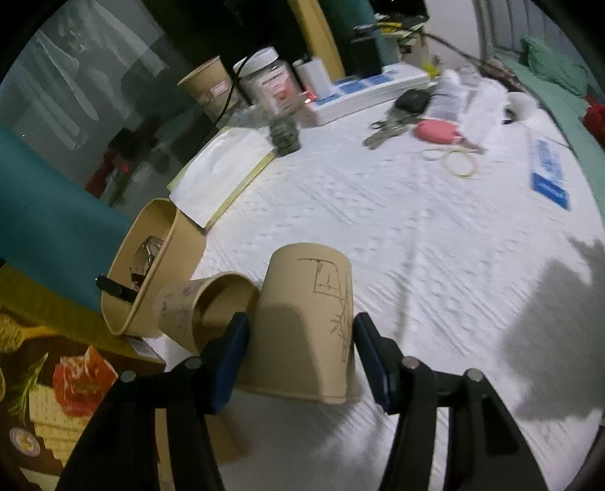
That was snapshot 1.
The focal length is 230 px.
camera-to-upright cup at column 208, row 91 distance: 27 centimeters
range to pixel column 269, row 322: 11 centimeters
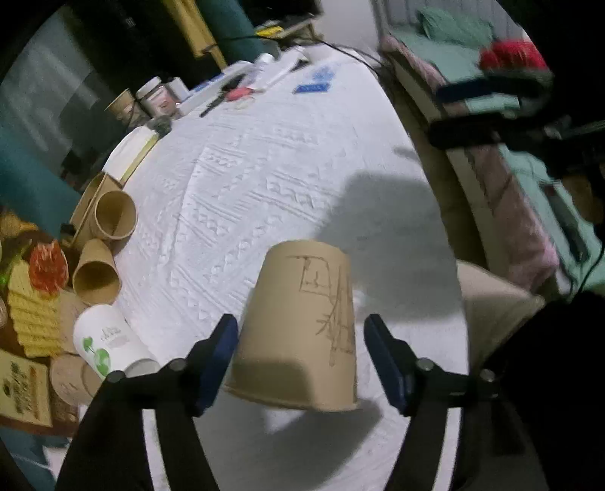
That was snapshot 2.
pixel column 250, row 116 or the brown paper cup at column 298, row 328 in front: the brown paper cup at column 298, row 328
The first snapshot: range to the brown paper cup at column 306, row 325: 10 centimeters
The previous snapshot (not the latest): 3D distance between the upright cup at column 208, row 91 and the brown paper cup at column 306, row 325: 36 centimeters
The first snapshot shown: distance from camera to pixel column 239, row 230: 25 centimeters
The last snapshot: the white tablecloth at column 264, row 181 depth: 23 centimeters
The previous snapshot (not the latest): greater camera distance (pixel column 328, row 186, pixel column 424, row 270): pixel column 328, row 186
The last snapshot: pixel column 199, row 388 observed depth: 6 centimeters
